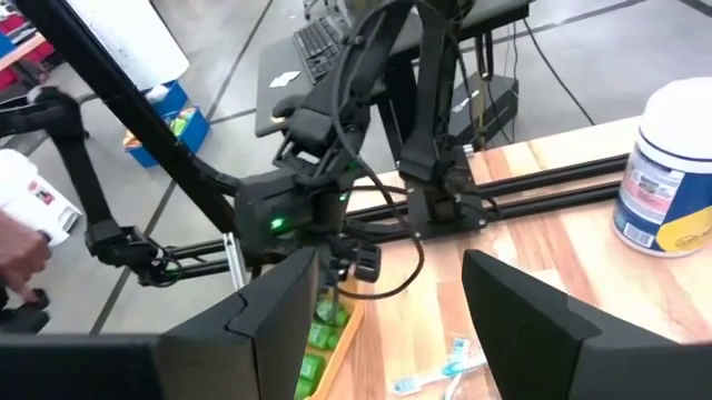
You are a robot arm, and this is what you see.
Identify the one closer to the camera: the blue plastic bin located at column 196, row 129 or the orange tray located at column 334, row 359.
the orange tray
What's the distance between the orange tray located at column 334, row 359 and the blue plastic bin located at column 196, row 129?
about 279.2 cm
